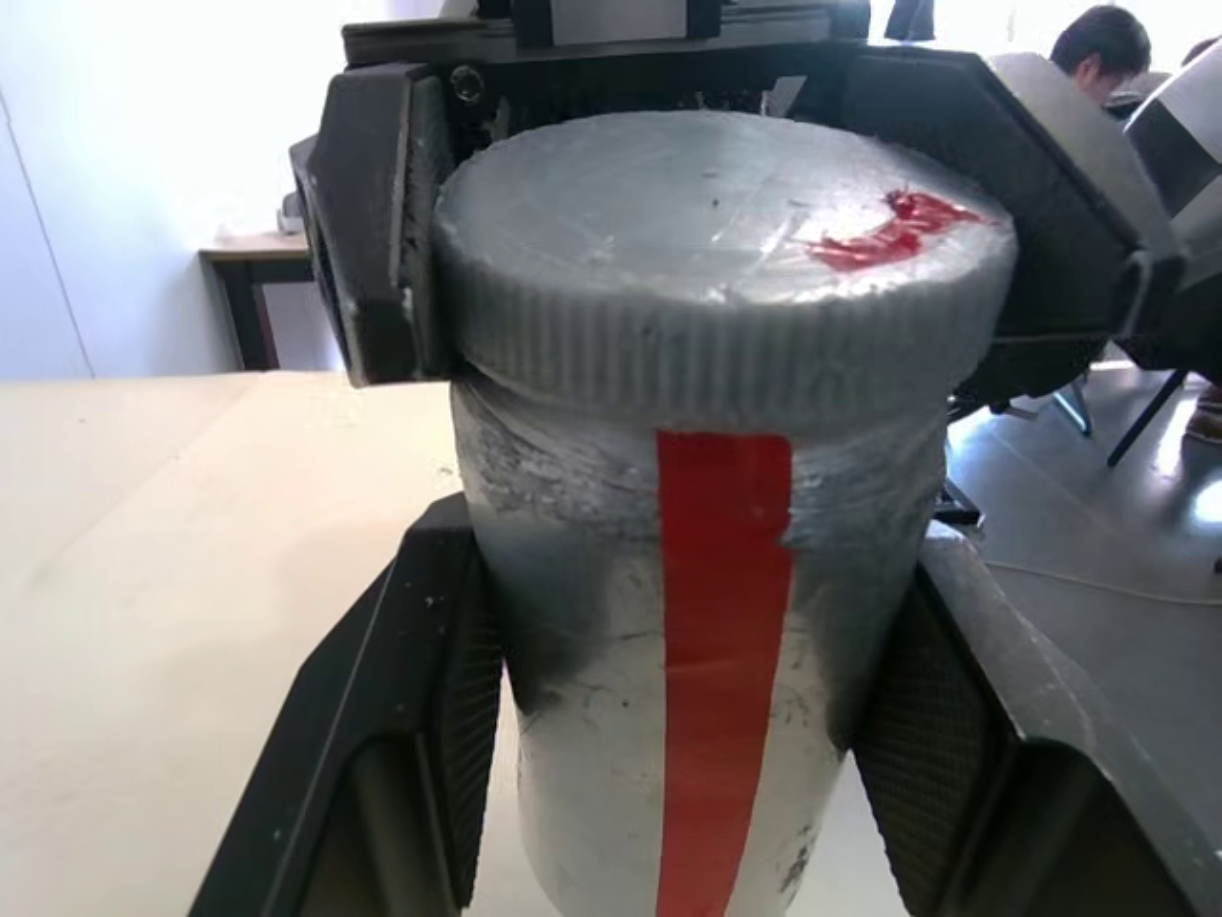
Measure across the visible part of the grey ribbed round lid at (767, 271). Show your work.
Actual size ≈ 4.4 cm
Edge pixels: (442, 271), (1011, 271)
Size in the image = 1011 − 442 = 569 px
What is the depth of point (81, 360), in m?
0.887
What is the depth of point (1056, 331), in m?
0.061
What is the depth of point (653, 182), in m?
0.065
